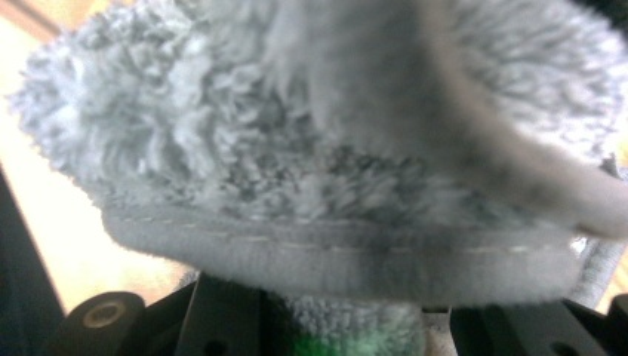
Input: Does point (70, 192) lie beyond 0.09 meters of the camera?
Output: Yes.
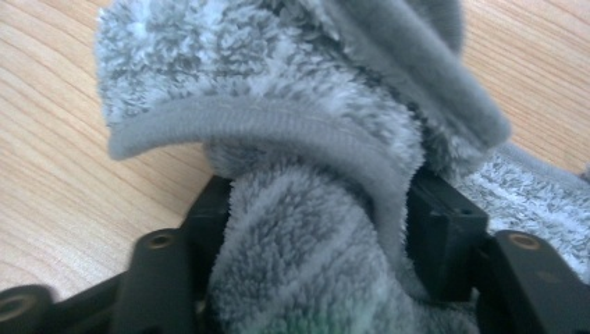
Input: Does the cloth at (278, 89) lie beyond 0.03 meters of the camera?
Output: Yes.
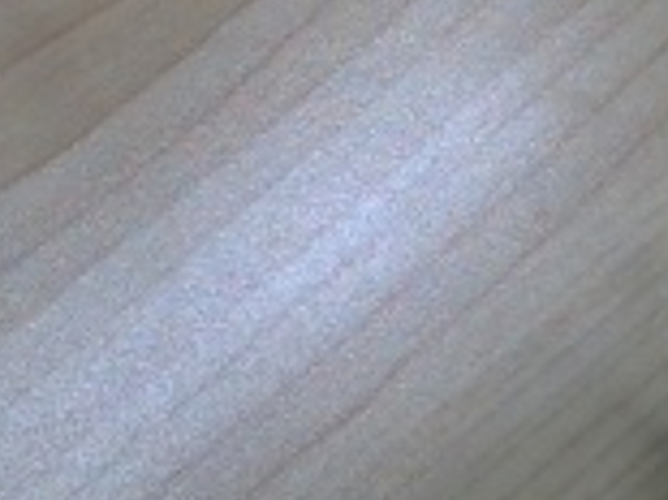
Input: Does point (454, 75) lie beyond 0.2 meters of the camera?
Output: No.
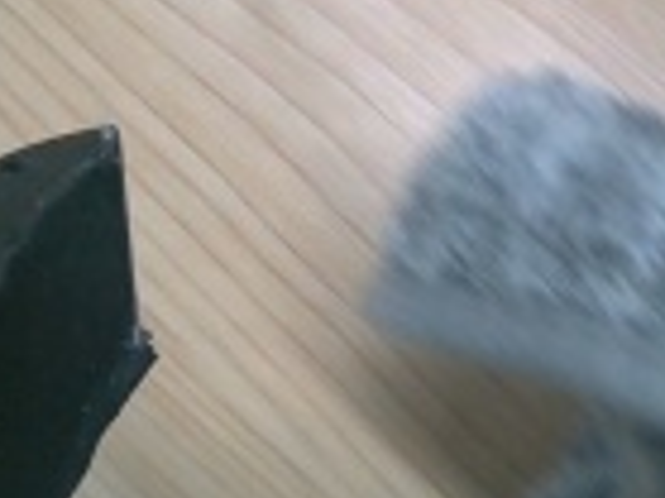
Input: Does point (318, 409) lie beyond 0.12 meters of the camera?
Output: Yes.
